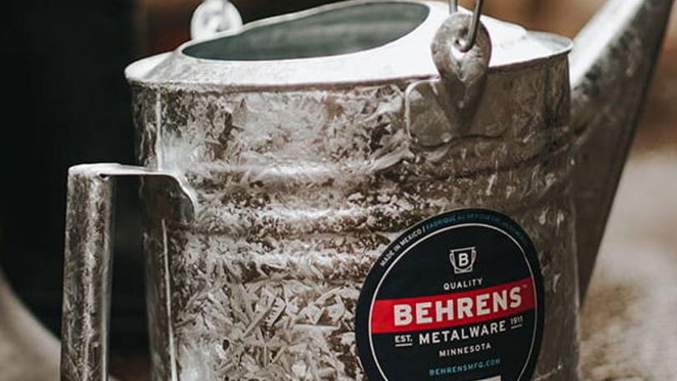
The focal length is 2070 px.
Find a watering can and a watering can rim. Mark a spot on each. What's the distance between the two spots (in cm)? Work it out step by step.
Watering can: at (383, 263), depth ≈ 95.7 cm
Watering can rim: at (339, 66), depth ≈ 95.1 cm
Difference in the image plane ≈ 9.3 cm
Depth difference = 95.7 - 95.1 = 0.6 cm
Total distance = sqrt(difference in the image plane^2 + depth difference^2) = sqrt(9.3^2 + 0.6^2) = 9.3 cm
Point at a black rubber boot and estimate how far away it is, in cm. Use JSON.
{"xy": [59, 131], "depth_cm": 133.5}
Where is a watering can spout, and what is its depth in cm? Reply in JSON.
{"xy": [643, 22], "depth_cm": 111.8}
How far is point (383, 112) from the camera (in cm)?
94.8
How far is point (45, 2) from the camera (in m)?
1.317
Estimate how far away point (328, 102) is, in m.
0.947
